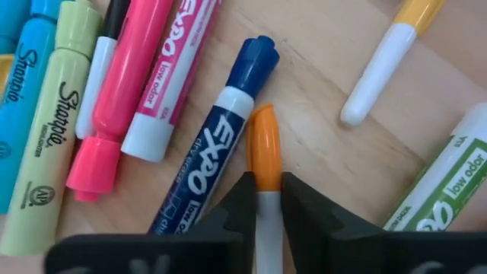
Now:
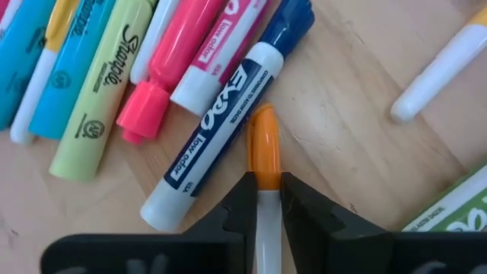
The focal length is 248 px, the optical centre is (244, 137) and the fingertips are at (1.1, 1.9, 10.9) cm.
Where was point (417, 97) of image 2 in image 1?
[362, 100]
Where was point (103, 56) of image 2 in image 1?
[42, 118]
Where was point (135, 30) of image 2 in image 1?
[74, 85]
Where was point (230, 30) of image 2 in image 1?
[171, 72]
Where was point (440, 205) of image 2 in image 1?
[406, 204]
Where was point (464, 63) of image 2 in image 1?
[397, 60]
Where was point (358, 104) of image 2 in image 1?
[309, 117]
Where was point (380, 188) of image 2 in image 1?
[348, 196]
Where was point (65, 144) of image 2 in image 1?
[11, 218]
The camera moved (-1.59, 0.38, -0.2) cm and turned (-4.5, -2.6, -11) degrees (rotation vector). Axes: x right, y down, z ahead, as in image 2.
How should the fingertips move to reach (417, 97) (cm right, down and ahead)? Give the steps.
Same point in image 1: (362, 100)
Lens distortion: small
Corrected for the turn = (362, 100) rotated by (4.5, 2.6, 11) degrees = (385, 104)
Disparity in x = 385 - 417 = -32 px
Pixels from centre = 385 - 244 = 141 px
Depth = (focal length · move right - pixels from centre · move ahead) / disparity = (248 · (-1.59) - 141 · (-0.2)) / (-32) = (-394.32 - (-28.2)) / (-32) = -366.12 / (-32) = 11.4 cm
Right of the camera = (x - centre x) · depth / focal length = (417 - 244) · 11.4 / 248 = 8.0 cm
Down from the camera = (y - centre y) · depth / focal length = (97 - 137) · 11.4 / 248 = -1.8 cm
Offset = (right, down, depth) - fingertips = (8.0, -1.8, 11.4) - (1.1, 1.9, 10.9) = (6.9, -3.7, 0.5) cm
Between the fingers? no
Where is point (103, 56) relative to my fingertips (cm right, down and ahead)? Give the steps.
Same point in image 1: (42, 118)
Lens distortion: small
Corrected for the turn = (42, 118) rotated by (4.5, 2.6, 11) degrees = (66, 63)
Disparity in x = 66 - 103 = -37 px
Pixels from centre = 66 - 244 = -178 px
Depth = (focal length · move right - pixels from centre · move ahead) / disparity = (248 · (-1.59) - (-178) · (-0.2)) / (-37) = (-394.32 - 35.6) / (-37) = -429.92 / (-37) = 11.6 cm
Right of the camera = (x - centre x) · depth / focal length = (103 - 244) · 11.6 / 248 = -6.6 cm
Down from the camera = (y - centre y) · depth / focal length = (56 - 137) · 11.6 / 248 = -3.8 cm
Offset = (right, down, depth) - fingertips = (-6.6, -3.8, 11.6) - (1.1, 1.9, 10.9) = (-7.7, -5.7, 0.7) cm
Between the fingers? no
